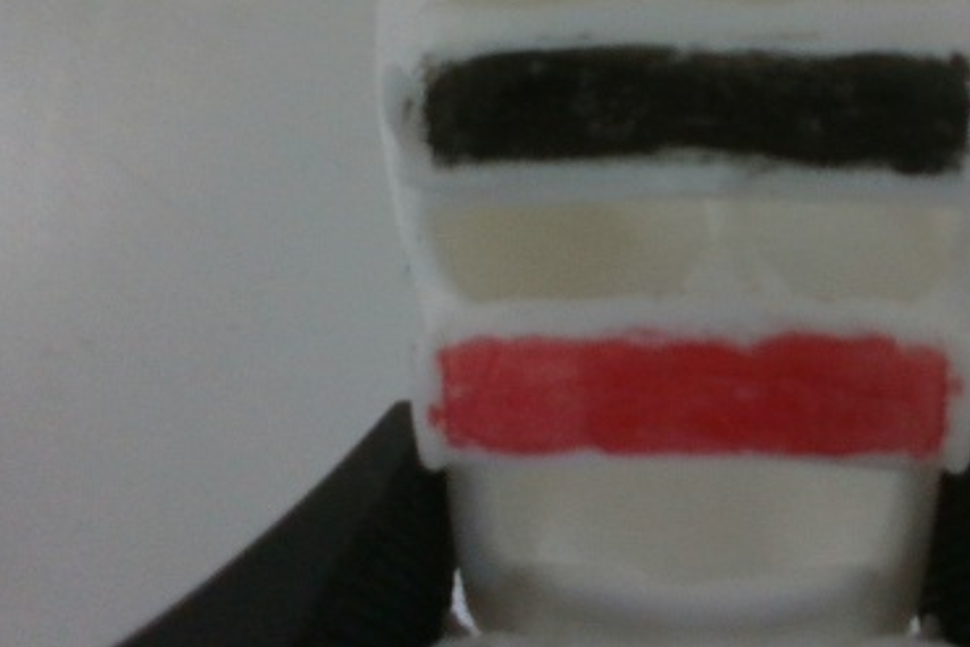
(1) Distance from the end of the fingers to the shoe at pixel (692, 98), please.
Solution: 51 mm
